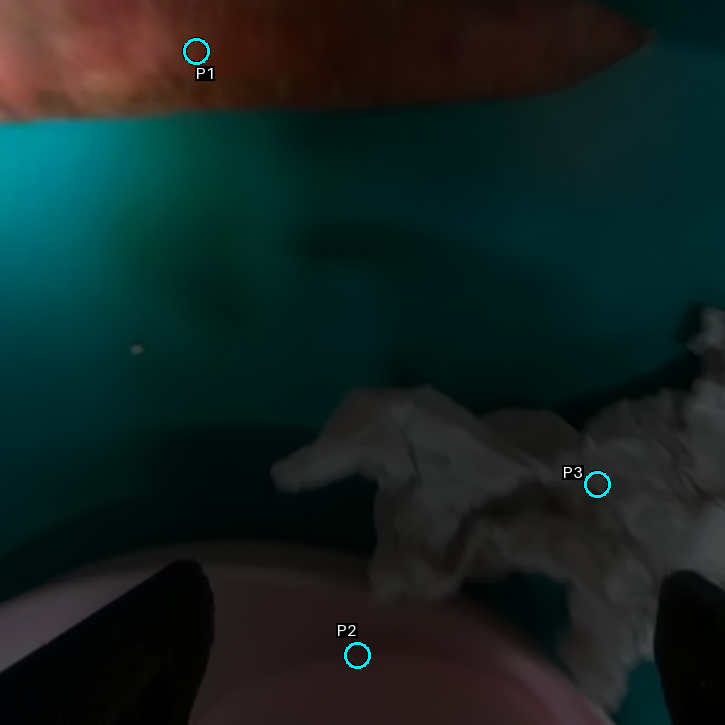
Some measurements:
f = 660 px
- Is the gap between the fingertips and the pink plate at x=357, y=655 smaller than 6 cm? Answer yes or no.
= yes
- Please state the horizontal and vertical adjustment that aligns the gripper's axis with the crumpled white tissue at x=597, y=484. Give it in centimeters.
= 2.8 right and 0.5 up
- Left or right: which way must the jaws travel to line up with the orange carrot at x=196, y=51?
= left
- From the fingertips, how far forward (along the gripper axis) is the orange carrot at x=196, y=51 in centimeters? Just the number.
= 2.6
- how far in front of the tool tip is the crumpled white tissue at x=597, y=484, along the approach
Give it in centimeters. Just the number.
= 2.1
